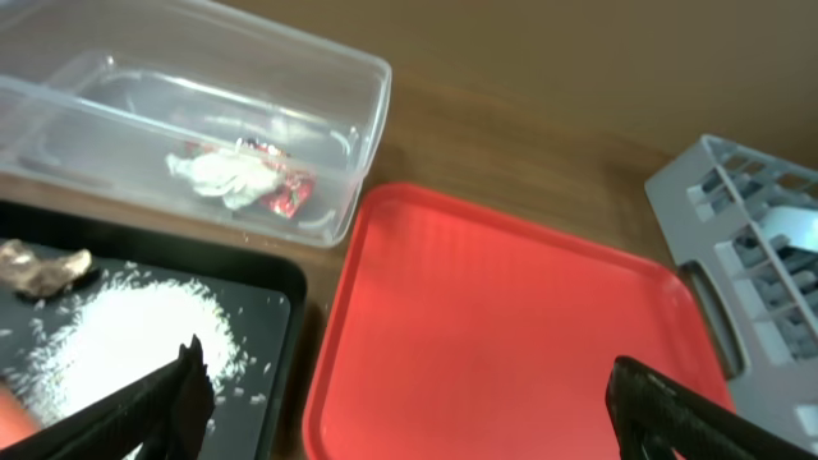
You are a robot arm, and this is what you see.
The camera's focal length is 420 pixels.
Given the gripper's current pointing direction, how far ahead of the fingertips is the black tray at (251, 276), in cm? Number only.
22.1

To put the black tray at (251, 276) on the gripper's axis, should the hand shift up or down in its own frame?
down

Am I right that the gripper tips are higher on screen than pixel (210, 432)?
yes

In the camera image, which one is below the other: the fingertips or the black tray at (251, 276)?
the fingertips

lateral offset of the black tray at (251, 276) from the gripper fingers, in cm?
left by 13.1

